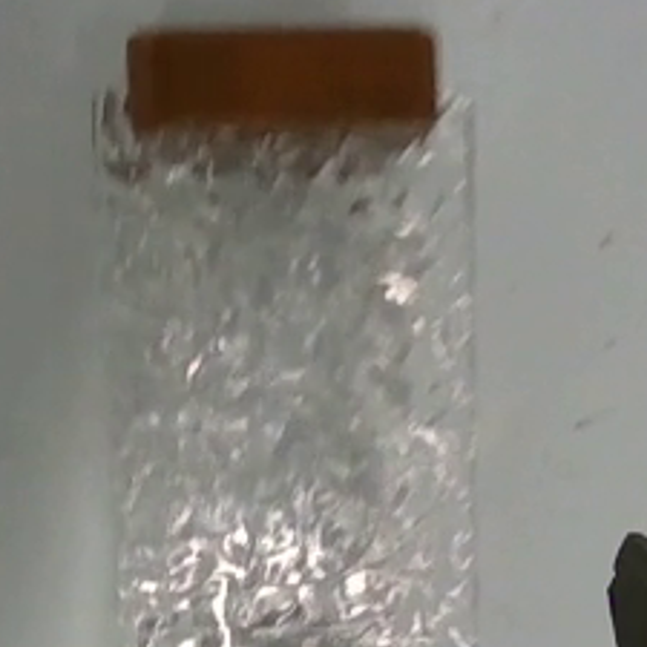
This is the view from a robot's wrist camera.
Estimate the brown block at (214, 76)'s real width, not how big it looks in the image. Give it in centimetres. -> 1.9 centimetres
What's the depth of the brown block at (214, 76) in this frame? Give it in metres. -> 0.216 metres
